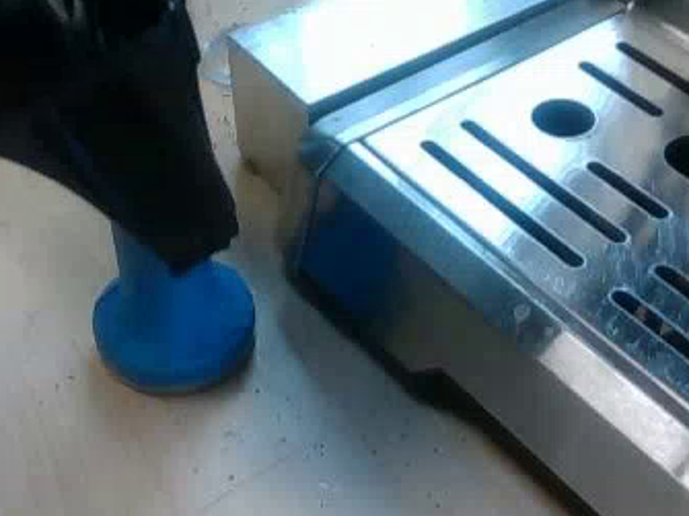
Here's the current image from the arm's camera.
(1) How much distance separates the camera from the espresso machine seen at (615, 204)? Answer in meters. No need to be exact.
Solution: 0.36 meters
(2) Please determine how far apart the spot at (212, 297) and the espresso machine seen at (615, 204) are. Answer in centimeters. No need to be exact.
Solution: 12 centimeters
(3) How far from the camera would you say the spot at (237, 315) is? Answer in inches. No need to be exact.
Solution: 15 inches
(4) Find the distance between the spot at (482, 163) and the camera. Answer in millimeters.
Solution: 372 millimeters
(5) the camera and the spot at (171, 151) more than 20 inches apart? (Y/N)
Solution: N
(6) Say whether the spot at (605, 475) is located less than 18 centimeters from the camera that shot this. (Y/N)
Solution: N
